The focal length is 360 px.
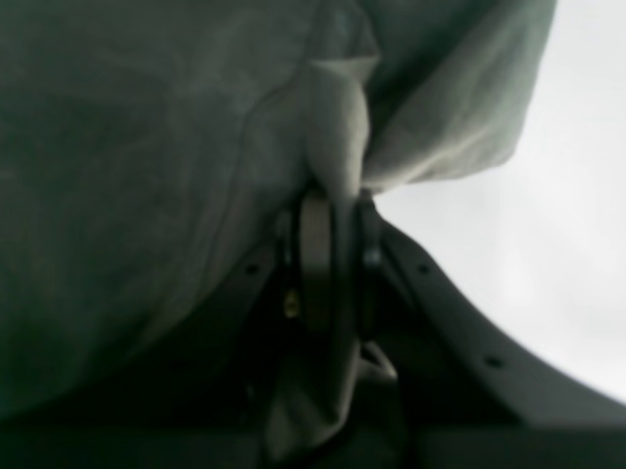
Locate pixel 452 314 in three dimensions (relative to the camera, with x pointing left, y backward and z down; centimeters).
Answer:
(-2.7, -6.7, 1.5)

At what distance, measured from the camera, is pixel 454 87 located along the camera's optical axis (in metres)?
0.12

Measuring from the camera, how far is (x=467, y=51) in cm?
11.6

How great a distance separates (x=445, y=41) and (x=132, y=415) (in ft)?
0.45

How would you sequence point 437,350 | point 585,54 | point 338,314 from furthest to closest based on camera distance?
point 585,54 > point 338,314 > point 437,350

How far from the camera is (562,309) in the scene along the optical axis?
0.429ft

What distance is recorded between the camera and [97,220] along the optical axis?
0.15 meters

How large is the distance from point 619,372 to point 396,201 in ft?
0.35

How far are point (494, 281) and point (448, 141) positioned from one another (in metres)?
0.06

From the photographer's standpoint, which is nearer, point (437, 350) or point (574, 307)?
point (437, 350)

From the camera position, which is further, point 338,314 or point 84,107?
point 84,107

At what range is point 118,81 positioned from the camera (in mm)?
149

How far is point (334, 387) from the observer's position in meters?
0.10

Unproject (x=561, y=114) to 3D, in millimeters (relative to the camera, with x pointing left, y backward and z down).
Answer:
(-102, -138, -49)

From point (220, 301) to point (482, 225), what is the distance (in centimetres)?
10.9

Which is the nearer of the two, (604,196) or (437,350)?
(437,350)

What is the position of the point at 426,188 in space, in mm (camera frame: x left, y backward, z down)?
(-47, -144, -19)

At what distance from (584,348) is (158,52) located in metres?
0.20

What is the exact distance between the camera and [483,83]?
11.8 centimetres

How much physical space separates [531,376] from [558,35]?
0.15 metres

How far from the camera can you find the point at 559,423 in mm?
45

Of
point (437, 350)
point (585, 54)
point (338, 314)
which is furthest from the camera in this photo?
point (585, 54)

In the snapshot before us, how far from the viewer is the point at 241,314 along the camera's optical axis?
2.80 inches
